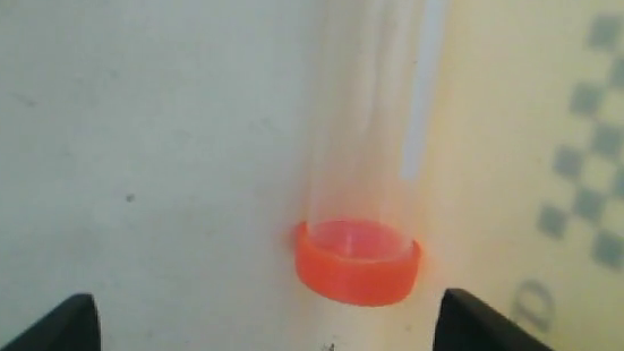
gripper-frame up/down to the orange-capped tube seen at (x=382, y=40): up 55 millimeters
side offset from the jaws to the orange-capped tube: right 31 millimeters
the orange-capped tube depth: 152 millimeters
